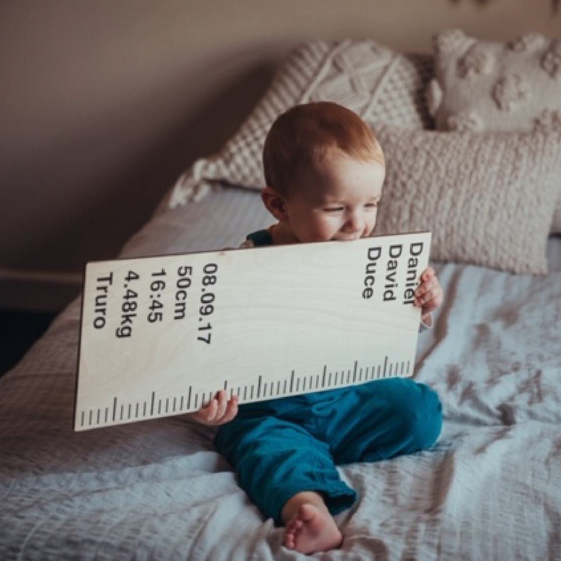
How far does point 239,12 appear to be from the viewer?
258 centimetres

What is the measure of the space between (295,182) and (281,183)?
1.3 inches

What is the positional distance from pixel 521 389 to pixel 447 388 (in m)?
0.11

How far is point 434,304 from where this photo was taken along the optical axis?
1.29 meters

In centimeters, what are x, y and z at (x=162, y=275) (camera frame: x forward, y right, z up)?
(109, -13, 1)

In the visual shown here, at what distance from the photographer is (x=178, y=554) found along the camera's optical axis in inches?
41.2

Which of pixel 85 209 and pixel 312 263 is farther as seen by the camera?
pixel 85 209

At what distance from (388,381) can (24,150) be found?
1733 mm

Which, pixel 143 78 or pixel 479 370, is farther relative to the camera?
pixel 143 78

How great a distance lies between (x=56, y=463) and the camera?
127cm

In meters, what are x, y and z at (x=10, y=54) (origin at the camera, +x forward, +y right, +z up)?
(2.69, -0.75, 0.63)

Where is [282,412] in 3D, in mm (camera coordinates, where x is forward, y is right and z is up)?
(1331, 3, -182)

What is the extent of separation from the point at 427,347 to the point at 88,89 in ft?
4.76

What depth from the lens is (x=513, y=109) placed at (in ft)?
7.07

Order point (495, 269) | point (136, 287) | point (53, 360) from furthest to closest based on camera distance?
point (495, 269) → point (53, 360) → point (136, 287)

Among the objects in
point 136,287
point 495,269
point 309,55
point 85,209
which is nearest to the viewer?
point 136,287

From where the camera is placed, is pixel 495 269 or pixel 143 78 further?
pixel 143 78

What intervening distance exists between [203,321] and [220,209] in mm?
1033

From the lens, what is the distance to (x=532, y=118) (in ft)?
7.03

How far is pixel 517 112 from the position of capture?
215cm

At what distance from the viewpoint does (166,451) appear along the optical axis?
4.32ft

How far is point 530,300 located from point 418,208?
0.30m

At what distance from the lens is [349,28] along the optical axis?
2.53 m
